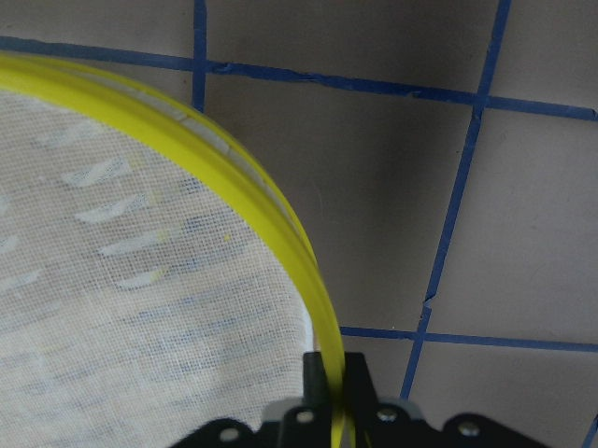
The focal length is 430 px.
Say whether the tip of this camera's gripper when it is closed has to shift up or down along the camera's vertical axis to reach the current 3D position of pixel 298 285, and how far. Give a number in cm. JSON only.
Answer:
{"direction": "up", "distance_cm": 3.8}

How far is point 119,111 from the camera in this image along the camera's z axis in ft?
0.375

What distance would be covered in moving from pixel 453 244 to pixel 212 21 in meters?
0.288

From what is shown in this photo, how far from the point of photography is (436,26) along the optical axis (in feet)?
1.135

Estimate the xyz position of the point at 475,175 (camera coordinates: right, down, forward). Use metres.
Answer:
(0.157, -0.043, 0.391)

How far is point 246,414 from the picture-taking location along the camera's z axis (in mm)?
205

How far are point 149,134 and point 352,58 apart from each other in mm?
272

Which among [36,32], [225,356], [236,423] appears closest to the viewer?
[236,423]

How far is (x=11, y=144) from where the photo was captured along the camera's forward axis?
0.703 feet

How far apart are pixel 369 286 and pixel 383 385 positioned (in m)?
0.125

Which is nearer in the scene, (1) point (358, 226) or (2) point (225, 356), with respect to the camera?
(2) point (225, 356)

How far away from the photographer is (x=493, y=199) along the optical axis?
0.400 m

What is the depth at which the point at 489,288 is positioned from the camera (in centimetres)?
43.3

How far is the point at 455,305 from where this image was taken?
0.438 m

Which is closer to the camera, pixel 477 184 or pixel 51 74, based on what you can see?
pixel 51 74

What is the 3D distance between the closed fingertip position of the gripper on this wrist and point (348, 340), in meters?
0.295

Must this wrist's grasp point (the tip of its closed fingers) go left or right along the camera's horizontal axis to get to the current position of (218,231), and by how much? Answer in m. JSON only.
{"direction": "left", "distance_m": 0.049}

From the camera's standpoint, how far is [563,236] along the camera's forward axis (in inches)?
16.42

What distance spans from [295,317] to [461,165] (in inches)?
10.18

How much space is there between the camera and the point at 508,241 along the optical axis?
0.416m

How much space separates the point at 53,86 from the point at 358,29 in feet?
0.927

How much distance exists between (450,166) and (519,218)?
0.289ft

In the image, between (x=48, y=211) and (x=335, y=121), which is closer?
(x=48, y=211)

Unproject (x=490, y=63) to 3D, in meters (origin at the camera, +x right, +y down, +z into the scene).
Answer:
(0.156, -0.133, 0.358)

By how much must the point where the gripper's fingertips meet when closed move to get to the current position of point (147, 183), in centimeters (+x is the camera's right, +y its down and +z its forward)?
(-8.3, -7.7, 4.2)

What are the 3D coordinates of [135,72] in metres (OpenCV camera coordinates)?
(-0.132, -0.121, 0.346)

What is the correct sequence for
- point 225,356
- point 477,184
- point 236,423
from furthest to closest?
1. point 477,184
2. point 225,356
3. point 236,423
